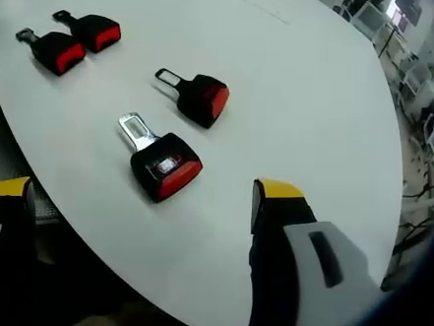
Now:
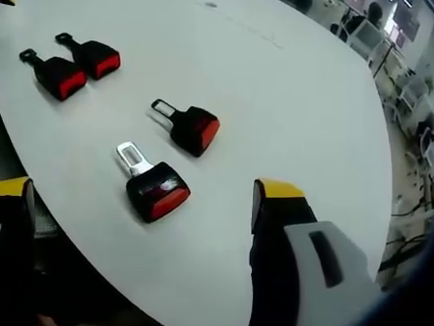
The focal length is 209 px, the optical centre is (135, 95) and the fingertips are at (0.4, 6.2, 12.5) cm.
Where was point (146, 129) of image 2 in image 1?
[150, 100]
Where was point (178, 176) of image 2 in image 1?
[189, 148]
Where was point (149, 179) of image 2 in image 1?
[156, 152]
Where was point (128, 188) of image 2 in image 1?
[133, 164]
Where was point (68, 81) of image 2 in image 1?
[65, 54]
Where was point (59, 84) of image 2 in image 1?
[56, 58]
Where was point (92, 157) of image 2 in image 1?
[92, 132]
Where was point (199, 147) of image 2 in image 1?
[209, 116]
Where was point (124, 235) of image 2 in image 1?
[130, 218]
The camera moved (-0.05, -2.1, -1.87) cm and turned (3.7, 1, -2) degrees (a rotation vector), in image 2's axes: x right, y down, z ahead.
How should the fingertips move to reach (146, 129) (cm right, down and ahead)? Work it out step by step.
In image 1: (150, 100)
Lens distortion: small
With the camera's turn undone = (150, 100) rotated by (-3.7, -1, 2) degrees = (146, 114)
Parallax in y = 114 − 129 = -15 px
Pixels from centre = 114 − 95 = 19 px
Depth = (focal length × move down − pixels from centre × move ahead) / parallax = (209 × (-2.1) − 19 × (-1.87)) / (-15) = (-438.9 − (-35.53)) / (-15) = -403.37 / (-15) = 26.9 cm
Right of the camera = (x − centre x) × depth / focal length = (146 − 135) × 26.9 / 209 = 1.4 cm
Down from the camera = (y − centre y) × depth / focal length = (129 − 95) × 26.9 / 209 = 4.4 cm
From the fingertips = (right, down, depth) − fingertips = (1.4, 4.4, 26.9) − (0.4, 6.2, 12.5) = (1.0, -1.8, 14.4) cm
Is that point where the fingertips would close? no
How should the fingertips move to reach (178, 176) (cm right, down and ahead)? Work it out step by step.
In image 1: (189, 148)
Lens distortion: too large to triangulate
Depth by eye ≈ 20.0 cm
Right of the camera ≈ 4.5 cm
Down from the camera ≈ 8.3 cm
From the fingertips = (right, down, depth) − fingertips = (4.5, 8.3, 20.0) − (0.4, 6.2, 12.5) = (4.1, 2.1, 7.5) cm
Is that point where the fingertips would close? no
